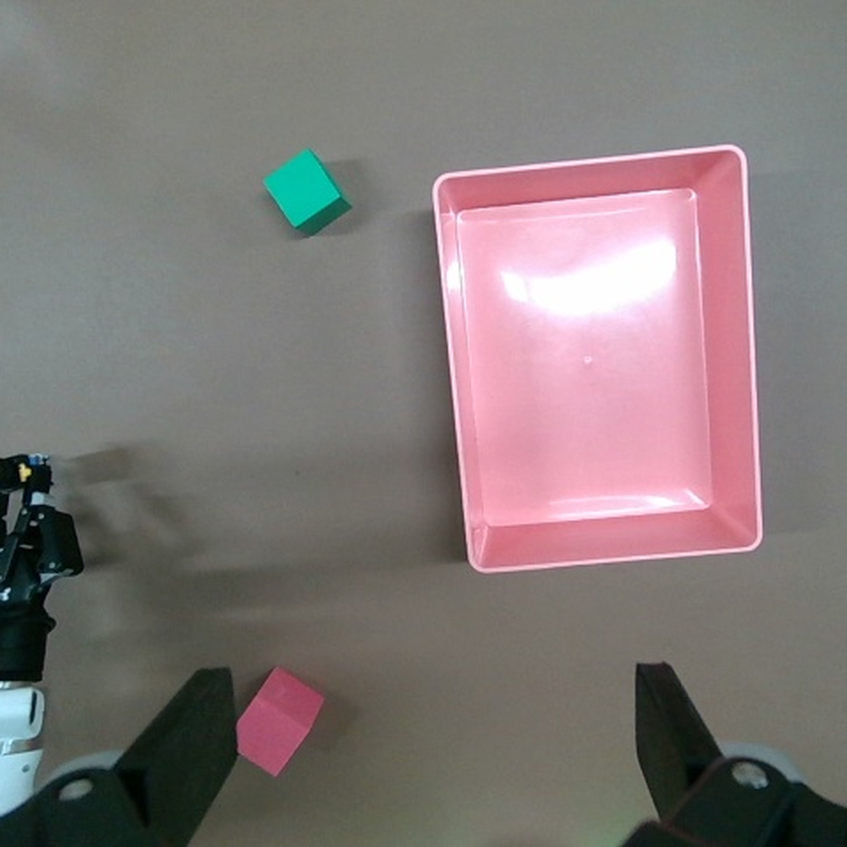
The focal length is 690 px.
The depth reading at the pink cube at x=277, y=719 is 638 millimetres.
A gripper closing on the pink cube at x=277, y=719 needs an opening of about 58 millimetres.
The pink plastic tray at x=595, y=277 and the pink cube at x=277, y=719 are 507 millimetres apart.
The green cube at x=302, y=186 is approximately 52 millimetres in width.
